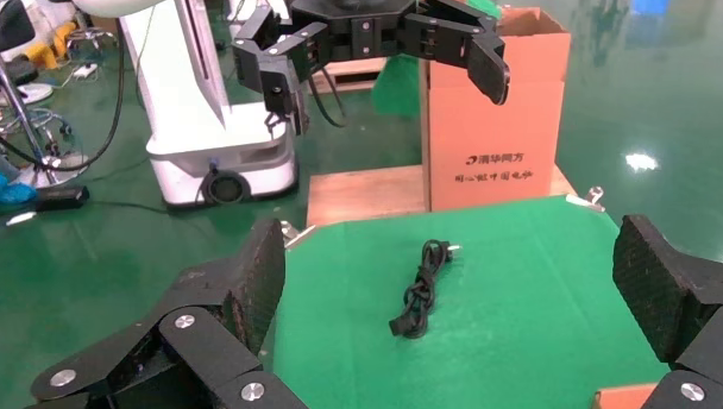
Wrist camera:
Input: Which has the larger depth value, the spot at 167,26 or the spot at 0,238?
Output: spot at 0,238
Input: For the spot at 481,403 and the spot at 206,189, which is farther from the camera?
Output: spot at 206,189
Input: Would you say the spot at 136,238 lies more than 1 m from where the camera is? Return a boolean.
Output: true
